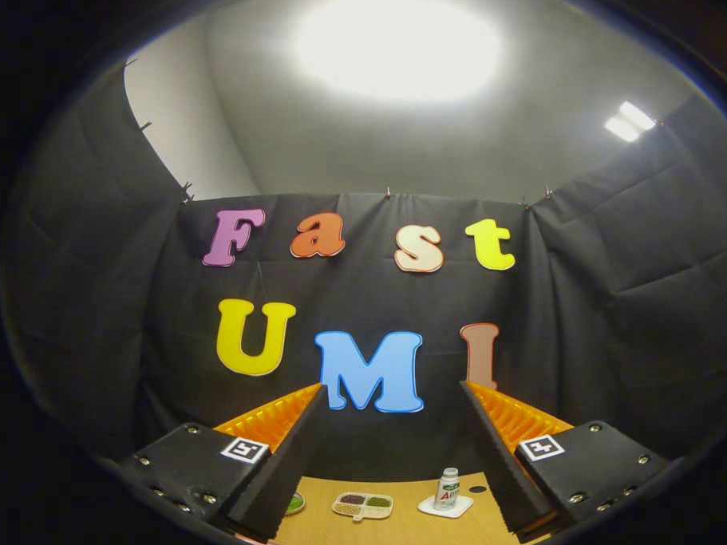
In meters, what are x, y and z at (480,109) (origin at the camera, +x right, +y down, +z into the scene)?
(0.604, -1.062, 1.042)

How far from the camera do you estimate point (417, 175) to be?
5.322ft

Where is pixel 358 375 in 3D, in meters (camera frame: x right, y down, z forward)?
(-0.021, 0.341, 0.693)

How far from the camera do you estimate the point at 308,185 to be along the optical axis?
1.81 metres

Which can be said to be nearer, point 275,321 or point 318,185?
point 275,321

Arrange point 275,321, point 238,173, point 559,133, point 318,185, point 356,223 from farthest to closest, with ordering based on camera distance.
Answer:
point 318,185
point 238,173
point 559,133
point 356,223
point 275,321

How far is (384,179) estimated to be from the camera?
170.0 cm

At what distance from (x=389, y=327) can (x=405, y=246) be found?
0.31 metres

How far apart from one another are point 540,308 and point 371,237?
0.64 meters

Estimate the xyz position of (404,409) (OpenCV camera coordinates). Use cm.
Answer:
(10.9, 46.6, 65.2)

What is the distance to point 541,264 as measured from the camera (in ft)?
2.42

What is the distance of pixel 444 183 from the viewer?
1648 millimetres

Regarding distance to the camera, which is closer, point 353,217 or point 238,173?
point 353,217

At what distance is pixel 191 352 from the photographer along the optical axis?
0.69 metres

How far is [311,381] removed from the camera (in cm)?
68.6

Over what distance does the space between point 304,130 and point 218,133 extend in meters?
0.56

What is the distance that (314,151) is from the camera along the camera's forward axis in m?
1.50

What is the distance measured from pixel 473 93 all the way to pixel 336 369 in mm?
1587

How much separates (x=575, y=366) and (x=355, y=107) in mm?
1692

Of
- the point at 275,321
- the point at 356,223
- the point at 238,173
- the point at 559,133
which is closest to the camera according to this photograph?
the point at 275,321

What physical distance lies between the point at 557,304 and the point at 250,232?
1.09 metres

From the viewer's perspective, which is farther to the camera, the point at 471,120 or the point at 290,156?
the point at 290,156

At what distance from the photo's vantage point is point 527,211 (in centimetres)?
85.6
